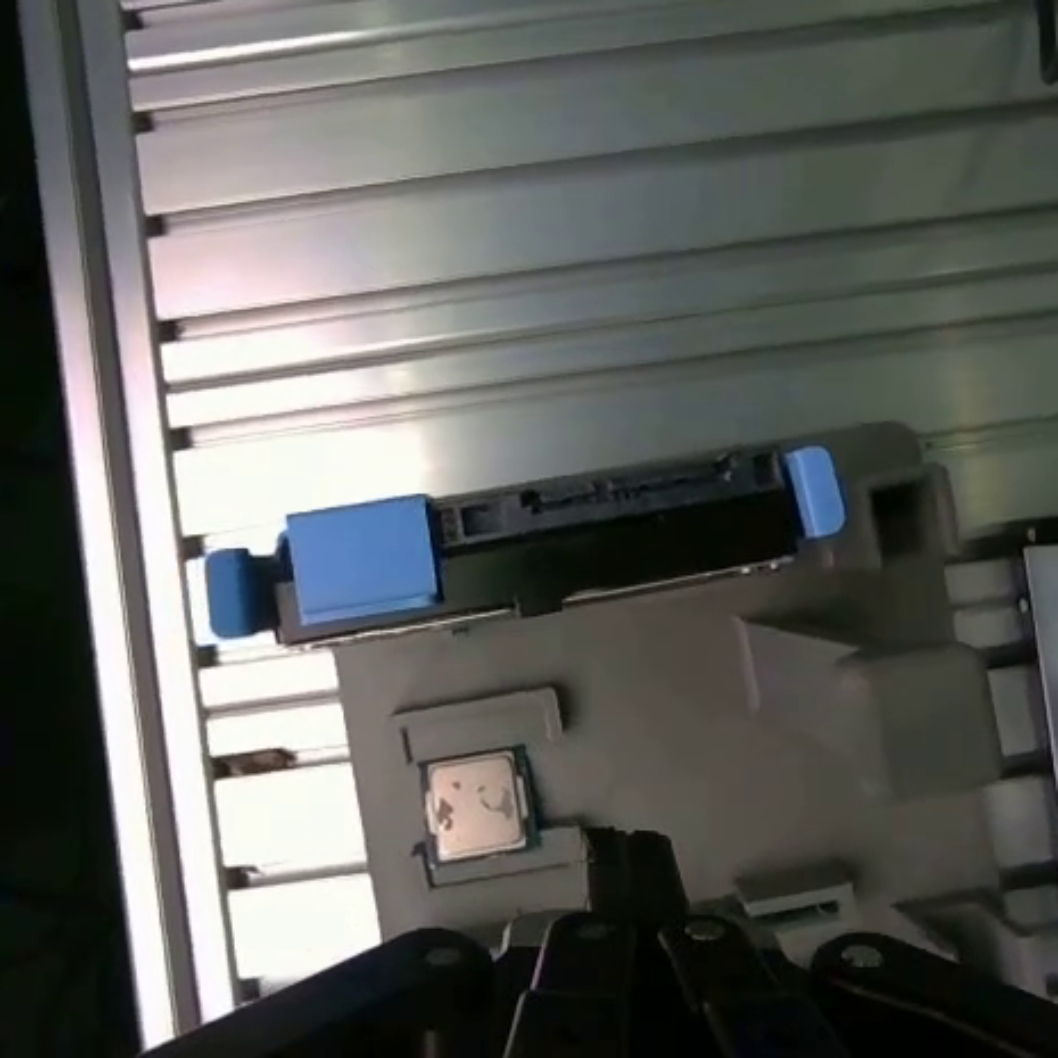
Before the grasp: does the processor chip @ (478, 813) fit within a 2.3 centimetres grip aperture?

No.

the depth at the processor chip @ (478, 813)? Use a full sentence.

The distance between the lens and the processor chip @ (478, 813) is 30.4 centimetres.

